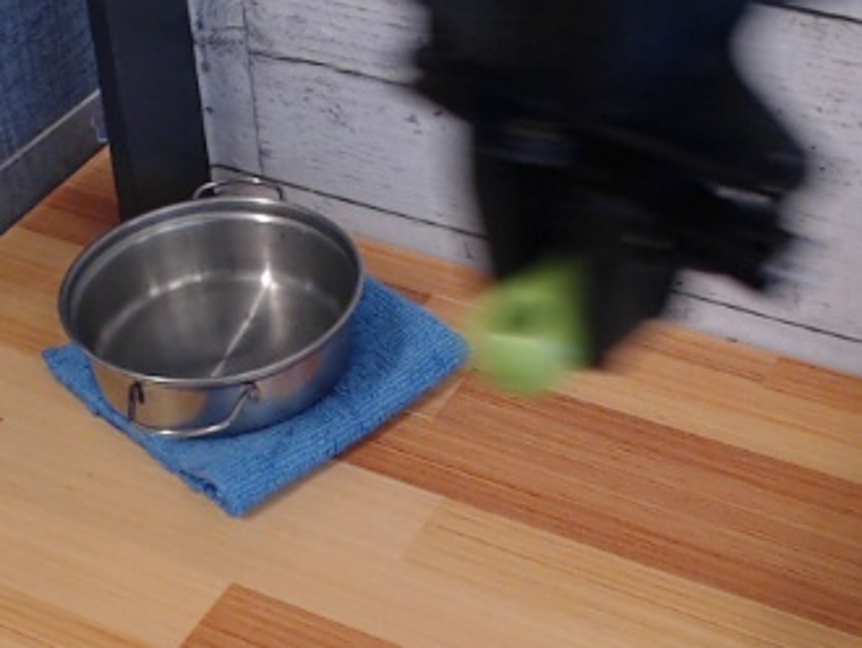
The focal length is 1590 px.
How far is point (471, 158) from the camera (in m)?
0.338
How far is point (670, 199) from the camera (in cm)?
31.4
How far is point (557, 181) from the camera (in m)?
0.350
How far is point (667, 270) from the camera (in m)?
0.351
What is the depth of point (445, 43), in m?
0.345
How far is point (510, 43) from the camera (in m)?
0.308
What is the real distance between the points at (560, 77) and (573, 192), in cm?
5.5
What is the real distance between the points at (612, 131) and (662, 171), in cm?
1.3
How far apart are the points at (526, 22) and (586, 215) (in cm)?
4.0
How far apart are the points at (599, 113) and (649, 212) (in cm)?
2.2
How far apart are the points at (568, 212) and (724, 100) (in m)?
0.063
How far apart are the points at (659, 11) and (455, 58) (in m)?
0.063
